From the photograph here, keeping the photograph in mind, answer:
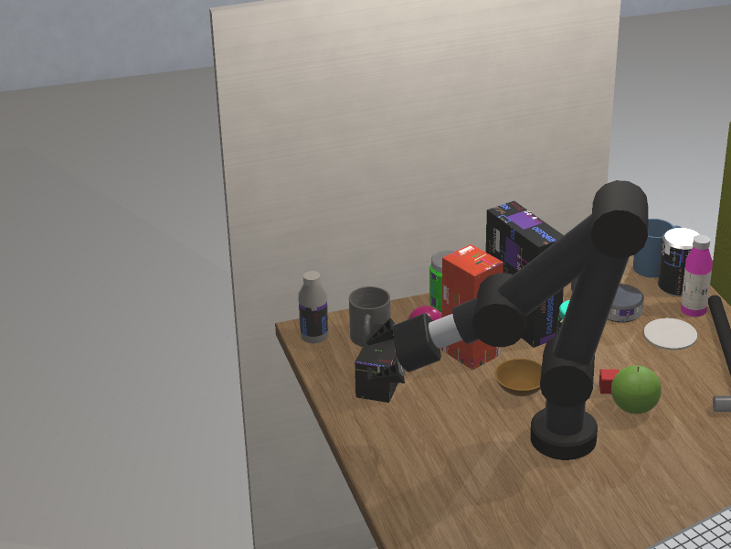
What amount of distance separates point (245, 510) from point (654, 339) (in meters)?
1.379

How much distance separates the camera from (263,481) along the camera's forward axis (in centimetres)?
337.0

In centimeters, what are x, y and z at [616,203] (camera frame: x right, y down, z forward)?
(36.5, -10.3, 218.5)

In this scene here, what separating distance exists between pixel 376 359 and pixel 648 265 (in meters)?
0.633

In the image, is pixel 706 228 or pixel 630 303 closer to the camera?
pixel 630 303

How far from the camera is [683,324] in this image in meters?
2.732

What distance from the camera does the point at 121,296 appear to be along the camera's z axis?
453.3 cm

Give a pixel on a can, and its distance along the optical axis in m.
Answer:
(627, 305), 2.733 m

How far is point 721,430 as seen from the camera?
2478 millimetres

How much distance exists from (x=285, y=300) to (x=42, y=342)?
1.428 meters

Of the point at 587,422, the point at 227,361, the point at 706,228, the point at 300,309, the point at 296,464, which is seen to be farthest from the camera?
the point at 706,228

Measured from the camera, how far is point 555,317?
2.678 meters

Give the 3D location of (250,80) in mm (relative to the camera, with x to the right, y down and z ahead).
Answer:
(-218, -369, 2852)

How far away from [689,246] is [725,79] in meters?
3.137

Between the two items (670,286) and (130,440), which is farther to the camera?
(130,440)

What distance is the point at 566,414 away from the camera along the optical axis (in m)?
2.396

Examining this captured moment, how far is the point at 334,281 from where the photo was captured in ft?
10.336

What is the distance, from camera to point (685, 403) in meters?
2.540
